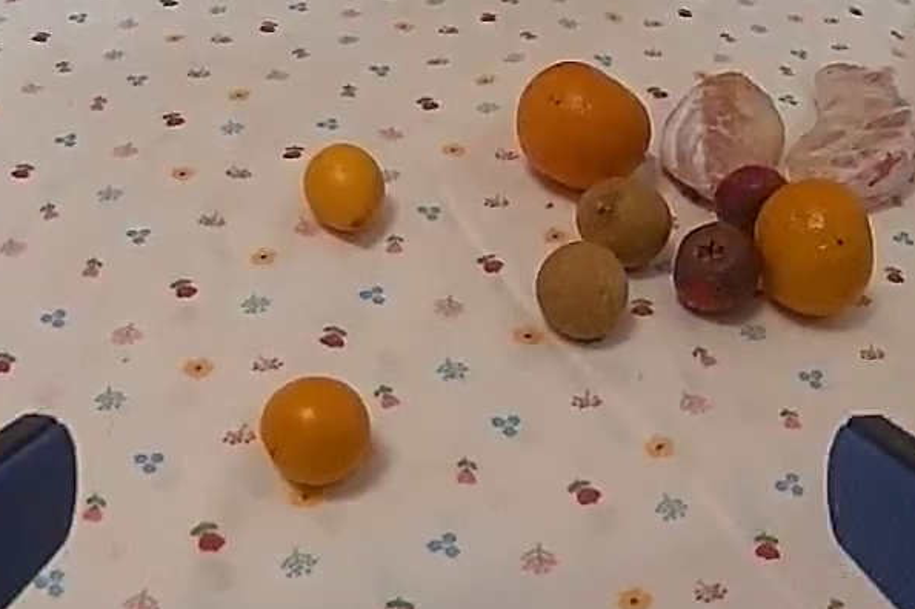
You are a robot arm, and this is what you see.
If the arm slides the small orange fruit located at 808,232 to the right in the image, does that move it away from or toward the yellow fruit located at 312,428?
away from
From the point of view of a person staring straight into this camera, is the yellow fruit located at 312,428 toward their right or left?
right
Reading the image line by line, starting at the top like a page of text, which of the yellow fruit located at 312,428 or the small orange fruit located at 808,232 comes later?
the yellow fruit
